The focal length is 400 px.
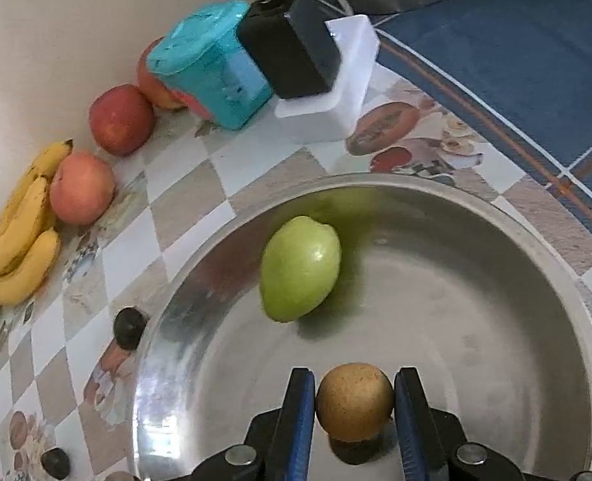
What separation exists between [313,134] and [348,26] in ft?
0.324

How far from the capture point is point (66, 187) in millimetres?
338

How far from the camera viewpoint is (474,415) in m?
0.148

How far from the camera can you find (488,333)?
16.0cm

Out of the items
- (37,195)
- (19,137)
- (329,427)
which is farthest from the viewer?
(19,137)

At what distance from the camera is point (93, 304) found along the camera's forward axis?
31.2cm

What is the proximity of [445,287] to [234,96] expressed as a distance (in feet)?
0.705

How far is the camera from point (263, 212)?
0.713 feet

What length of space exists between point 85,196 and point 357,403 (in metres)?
0.334

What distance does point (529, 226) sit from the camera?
6.85 inches

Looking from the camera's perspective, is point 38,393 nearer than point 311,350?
No

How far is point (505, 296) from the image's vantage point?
15.6cm

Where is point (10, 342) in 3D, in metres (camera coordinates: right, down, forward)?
(-0.345, 0.108, 0.375)

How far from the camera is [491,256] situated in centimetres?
15.8

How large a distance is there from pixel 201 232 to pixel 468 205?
0.612ft

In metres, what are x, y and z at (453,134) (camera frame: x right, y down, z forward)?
(0.093, -0.066, 0.222)

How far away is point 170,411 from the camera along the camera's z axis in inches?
8.23

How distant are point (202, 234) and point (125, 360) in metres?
0.108

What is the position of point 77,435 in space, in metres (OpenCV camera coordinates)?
(-0.183, 0.149, 0.259)

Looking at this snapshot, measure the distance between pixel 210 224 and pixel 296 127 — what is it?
0.090m

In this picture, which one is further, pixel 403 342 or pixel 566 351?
pixel 403 342

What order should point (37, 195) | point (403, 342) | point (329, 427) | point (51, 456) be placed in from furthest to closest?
1. point (37, 195)
2. point (51, 456)
3. point (403, 342)
4. point (329, 427)

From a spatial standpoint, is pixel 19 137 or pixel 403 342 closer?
pixel 403 342
